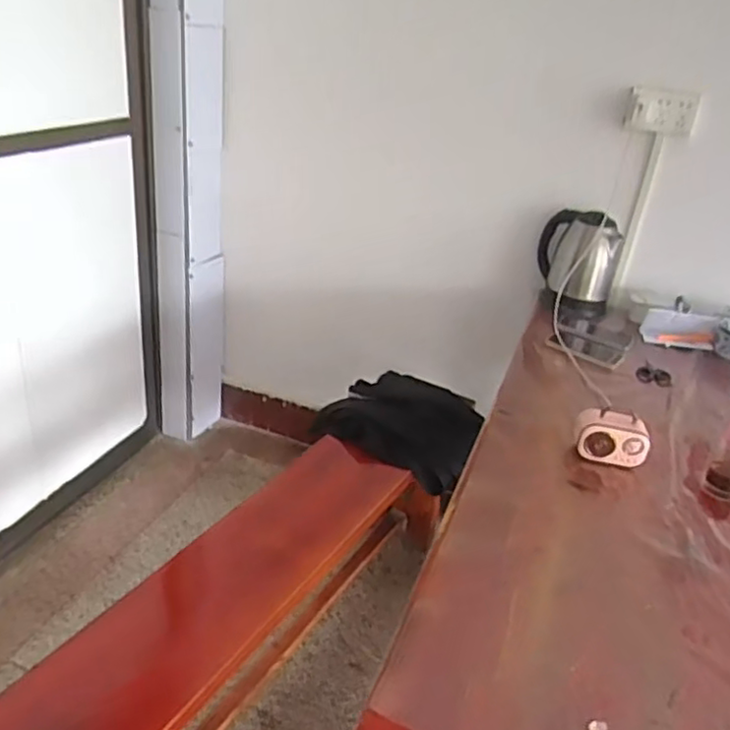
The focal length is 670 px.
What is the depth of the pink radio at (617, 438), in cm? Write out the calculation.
Endpoints: (573, 438), (650, 438)
Actual size ≈ 12.4 cm
Size in pixels = 650 - 573 = 77 px
Distance = focal length · actual size / size in pixels = 670 · 12.4 / 77 = 107.9 cm
